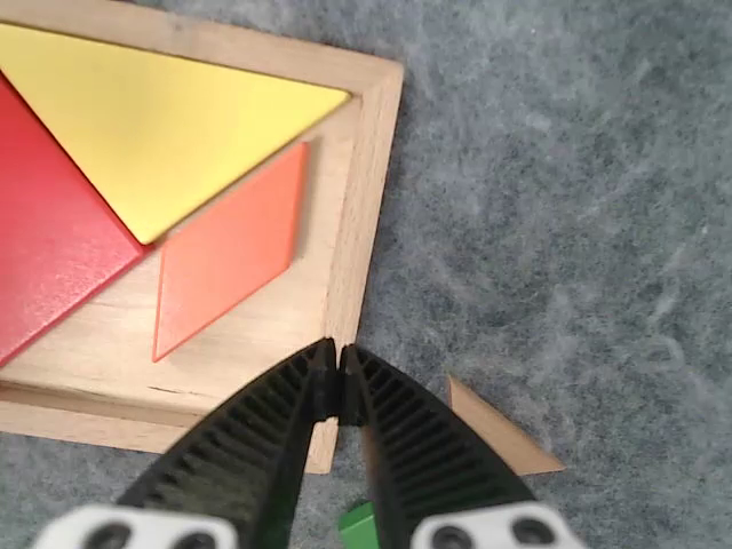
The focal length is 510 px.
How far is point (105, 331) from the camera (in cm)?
15.7
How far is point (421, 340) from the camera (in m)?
0.164
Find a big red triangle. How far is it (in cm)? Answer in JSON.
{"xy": [46, 240], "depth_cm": 14.8}
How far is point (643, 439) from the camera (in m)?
0.174
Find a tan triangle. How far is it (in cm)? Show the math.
Position in the image: (498, 435)
Edges: (448, 391), (545, 473)
Size in pixels = √((545 - 448)² + (473 - 391)²) = 127 px
Real size ≈ 4.0 cm
Depth = focal length × real size / size in pixels = 510 × 4.0 / 127 = 16.1 cm
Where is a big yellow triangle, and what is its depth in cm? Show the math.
Position in the image: (161, 127)
Edges: (138, 239), (175, 56)
Size in pixels = √((175 - 138)² + (239 - 56)²) = 187 px
Real size ≈ 5.2 cm
Depth = focal length × real size / size in pixels = 510 × 5.2 / 187 = 14.2 cm
